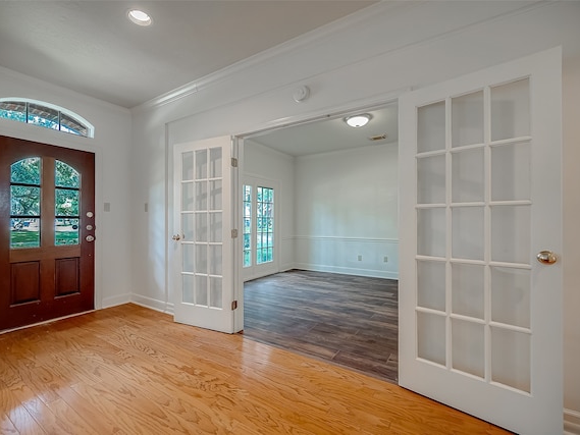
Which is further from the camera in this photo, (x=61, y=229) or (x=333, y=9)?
(x=61, y=229)

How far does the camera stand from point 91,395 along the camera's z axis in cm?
173

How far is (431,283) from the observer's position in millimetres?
1804

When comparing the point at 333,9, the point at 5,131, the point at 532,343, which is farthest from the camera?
the point at 5,131

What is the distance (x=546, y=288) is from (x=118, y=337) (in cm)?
335

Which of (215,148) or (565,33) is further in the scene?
(215,148)

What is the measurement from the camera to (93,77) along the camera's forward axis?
2.88 metres

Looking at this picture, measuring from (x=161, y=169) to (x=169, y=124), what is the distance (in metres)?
0.58

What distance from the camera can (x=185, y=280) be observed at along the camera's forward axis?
3.03m

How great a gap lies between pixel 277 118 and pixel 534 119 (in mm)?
1811

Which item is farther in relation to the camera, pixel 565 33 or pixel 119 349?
pixel 119 349

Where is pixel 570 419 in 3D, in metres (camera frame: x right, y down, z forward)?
(1.52, 1.10, 1.51)

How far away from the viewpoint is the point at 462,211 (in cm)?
172

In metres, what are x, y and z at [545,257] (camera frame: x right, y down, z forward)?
(1.30, 0.20, 1.41)

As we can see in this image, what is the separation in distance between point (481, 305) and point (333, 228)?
4.50 meters

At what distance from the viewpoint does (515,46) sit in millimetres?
1633

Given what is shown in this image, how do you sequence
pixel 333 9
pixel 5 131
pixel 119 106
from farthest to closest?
pixel 119 106 → pixel 5 131 → pixel 333 9

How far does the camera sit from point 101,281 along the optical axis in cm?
346

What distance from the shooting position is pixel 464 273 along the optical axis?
5.56 ft

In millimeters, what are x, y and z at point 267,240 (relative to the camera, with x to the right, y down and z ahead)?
(-507, 520, 5956)

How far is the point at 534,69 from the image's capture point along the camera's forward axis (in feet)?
4.78

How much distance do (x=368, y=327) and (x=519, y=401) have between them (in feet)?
4.96

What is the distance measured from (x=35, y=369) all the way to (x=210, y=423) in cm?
161
